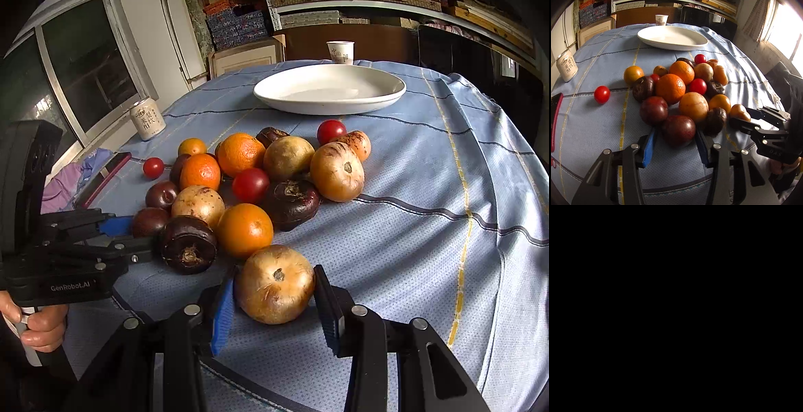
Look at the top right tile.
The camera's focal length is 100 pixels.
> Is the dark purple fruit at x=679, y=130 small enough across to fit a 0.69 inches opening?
no
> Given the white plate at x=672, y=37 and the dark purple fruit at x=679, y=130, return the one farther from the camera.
the white plate
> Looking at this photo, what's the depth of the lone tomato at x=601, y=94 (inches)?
4.8 inches
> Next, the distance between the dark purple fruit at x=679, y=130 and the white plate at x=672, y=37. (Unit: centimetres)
37.1 centimetres
